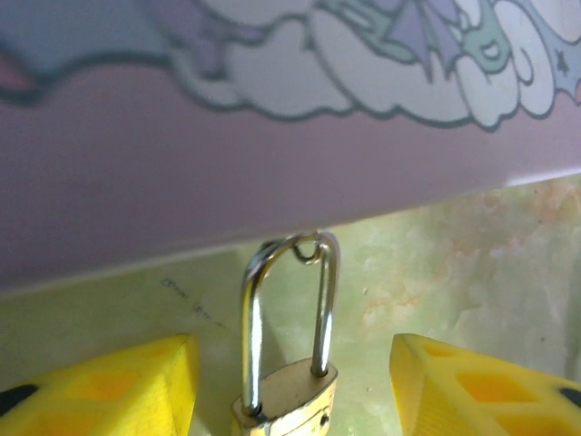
Of pixel (548,210) and pixel (16,390), the one nearer the lens is pixel (16,390).
From where the picture was taken, pixel (577,217) is about 26 cm away.
Measured from the camera, pixel (507,375) is 7 cm away.
The depth of pixel (359,356) exceeds that of pixel (87,356) by 5 cm.
Measured in 3D, the distance from pixel (359,356) to pixel (16,390) is 10 cm.
Between pixel (577,217) and pixel (548,210), the distance is 5 cm.
Pixel (87,356) and pixel (507,375) sit about 9 cm from each other.
